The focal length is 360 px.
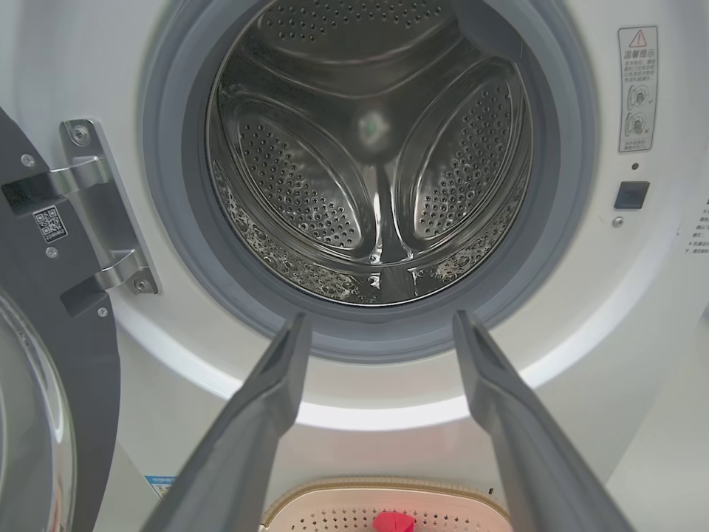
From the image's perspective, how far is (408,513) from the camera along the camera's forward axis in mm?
399

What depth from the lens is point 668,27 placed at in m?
0.212

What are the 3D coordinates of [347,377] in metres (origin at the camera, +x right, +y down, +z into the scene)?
(-0.006, 0.115, 0.368)

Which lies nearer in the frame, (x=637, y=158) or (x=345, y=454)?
(x=637, y=158)

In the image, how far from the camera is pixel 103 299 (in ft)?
0.902

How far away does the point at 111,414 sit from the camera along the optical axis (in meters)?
0.276

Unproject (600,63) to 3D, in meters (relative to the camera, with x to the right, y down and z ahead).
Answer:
(0.161, -0.133, 0.227)

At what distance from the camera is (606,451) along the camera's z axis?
397 mm

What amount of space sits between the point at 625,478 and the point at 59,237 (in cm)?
79.8

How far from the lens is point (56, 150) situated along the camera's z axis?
0.262 metres

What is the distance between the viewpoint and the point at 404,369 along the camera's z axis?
14.28 inches

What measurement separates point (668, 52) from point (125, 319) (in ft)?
1.496

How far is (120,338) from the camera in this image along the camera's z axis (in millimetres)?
333

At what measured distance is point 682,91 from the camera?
224 mm

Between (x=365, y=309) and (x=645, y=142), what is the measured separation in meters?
0.257

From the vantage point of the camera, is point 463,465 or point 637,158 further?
point 463,465

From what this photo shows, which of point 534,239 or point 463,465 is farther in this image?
point 463,465

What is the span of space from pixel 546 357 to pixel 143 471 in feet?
1.603

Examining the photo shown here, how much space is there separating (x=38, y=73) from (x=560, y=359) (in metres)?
0.457

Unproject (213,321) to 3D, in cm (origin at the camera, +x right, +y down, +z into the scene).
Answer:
(-13.1, 5.2, 34.3)

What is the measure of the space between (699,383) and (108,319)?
109.7cm
